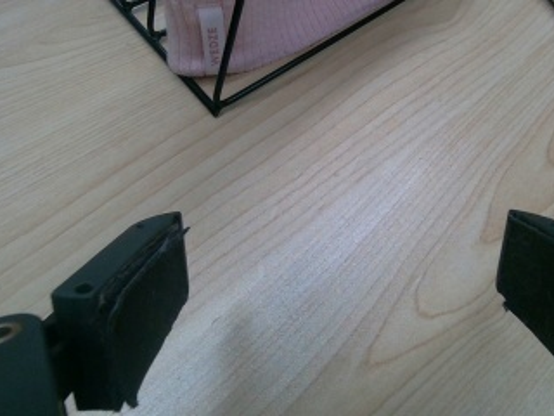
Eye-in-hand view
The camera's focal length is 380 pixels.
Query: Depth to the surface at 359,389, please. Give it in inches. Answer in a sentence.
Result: From the look of it, the surface at 359,389 is 5 inches from the camera.
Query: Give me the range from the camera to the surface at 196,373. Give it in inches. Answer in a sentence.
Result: Relative to the camera, the surface at 196,373 sits at a depth of 5 inches.
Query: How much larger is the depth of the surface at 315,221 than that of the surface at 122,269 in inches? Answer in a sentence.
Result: Depth-wise, the surface at 315,221 exceeds the surface at 122,269 by 4 inches.
